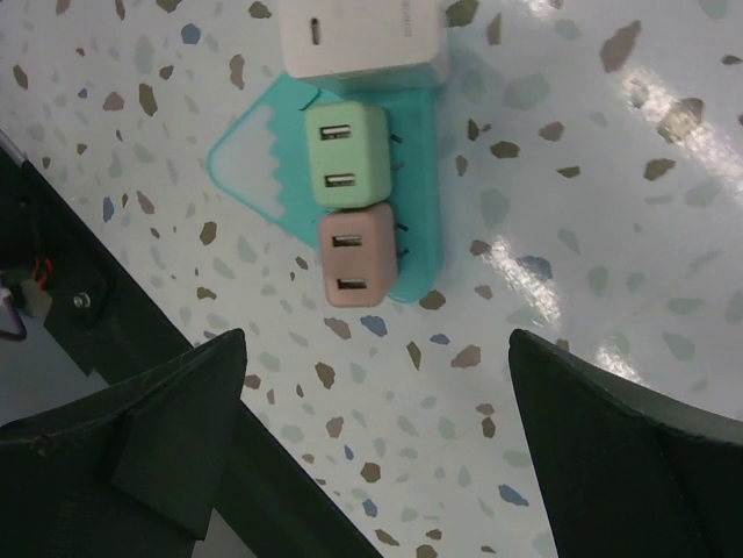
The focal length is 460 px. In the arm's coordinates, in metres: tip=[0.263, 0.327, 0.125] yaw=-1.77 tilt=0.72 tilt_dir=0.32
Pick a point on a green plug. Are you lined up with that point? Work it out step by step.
Green plug: at (346, 133)
Where the gripper would land if it went straight down: (462, 268)
Gap right in the image ≈ -0.029 m
Gap up in the image ≈ 0.068 m
Image right, in the arm's axes = (cos(yaw), sin(yaw)) = (cos(-1.77), sin(-1.77)) = (-0.198, -0.980)
Image up, in the arm's axes = (-sin(yaw), cos(yaw)) = (0.980, -0.198)
Move = gap right × image right + gap up × image up = -0.029 × (-0.198, -0.980) + 0.068 × (0.980, -0.198) = (0.072, 0.015) m
Target = tip + move = (0.263, 0.327) + (0.072, 0.015) = (0.335, 0.342) m
Length of the move = √(0.072² + 0.015²) = 0.074 m
Lined up (within 0.02 m)? 0.074 ≥ 0.02, so no
